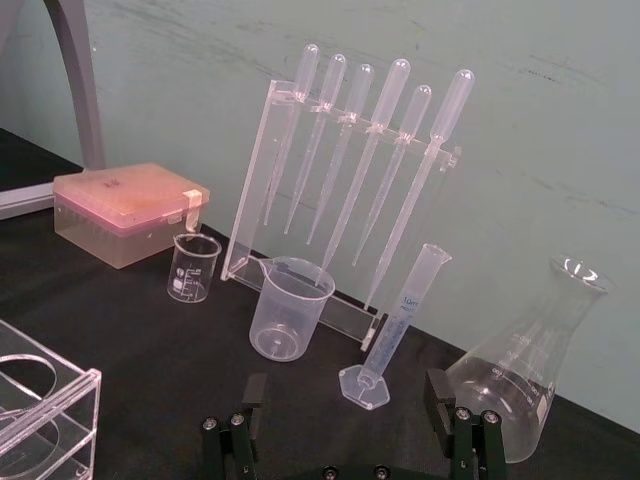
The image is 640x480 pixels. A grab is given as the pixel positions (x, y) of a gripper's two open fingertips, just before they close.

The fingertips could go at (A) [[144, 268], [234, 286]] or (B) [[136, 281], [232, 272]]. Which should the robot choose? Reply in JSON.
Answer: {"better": "A", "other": "blocked"}

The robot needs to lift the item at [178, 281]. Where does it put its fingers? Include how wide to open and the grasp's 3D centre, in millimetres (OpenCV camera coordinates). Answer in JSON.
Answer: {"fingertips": [[168, 251], [225, 296]], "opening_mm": 77, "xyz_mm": [-112, 23, 343]}

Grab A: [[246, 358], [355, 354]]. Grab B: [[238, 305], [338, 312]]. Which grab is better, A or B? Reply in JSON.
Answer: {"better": "B", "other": "misses"}

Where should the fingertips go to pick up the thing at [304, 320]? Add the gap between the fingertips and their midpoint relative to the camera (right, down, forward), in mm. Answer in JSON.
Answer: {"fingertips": [[237, 289], [335, 323]], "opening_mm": 82, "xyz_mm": [-29, 47, 309]}

